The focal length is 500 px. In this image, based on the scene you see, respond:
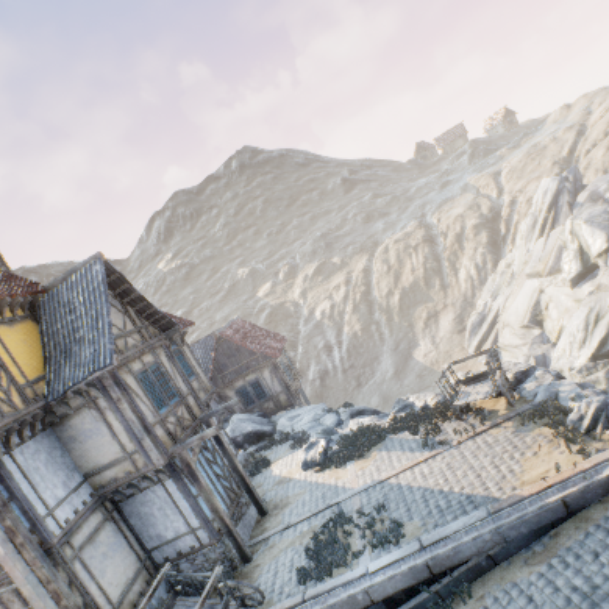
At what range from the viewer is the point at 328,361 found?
186ft

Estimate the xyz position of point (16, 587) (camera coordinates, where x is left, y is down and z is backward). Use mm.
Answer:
(6967, 6889, -11363)

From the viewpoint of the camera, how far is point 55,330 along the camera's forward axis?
46.8ft

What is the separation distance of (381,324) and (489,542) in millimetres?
48646

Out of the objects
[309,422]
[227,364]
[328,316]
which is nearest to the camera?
[309,422]

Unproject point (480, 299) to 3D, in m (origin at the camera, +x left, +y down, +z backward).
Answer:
(-17.93, -0.23, -51.32)

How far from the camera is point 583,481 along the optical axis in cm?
1015

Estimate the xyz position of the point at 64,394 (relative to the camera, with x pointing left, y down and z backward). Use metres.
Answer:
(6.29, 2.43, -12.94)

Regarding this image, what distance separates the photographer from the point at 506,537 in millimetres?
10074

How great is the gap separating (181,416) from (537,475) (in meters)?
10.3

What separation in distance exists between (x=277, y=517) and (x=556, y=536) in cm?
903

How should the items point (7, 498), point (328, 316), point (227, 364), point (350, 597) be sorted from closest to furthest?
point (350, 597) < point (7, 498) < point (227, 364) < point (328, 316)

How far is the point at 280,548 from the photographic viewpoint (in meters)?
13.9

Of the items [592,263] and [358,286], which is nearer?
[592,263]

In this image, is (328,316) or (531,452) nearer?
(531,452)

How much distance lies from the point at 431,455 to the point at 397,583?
194 inches

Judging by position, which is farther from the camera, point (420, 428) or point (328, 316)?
point (328, 316)

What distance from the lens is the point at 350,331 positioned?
2327 inches

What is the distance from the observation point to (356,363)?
54706 mm

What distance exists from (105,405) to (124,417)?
1.99 feet

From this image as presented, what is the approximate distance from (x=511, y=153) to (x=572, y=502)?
77550mm

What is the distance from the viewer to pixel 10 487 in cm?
1111

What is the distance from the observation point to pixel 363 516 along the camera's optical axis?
13342mm
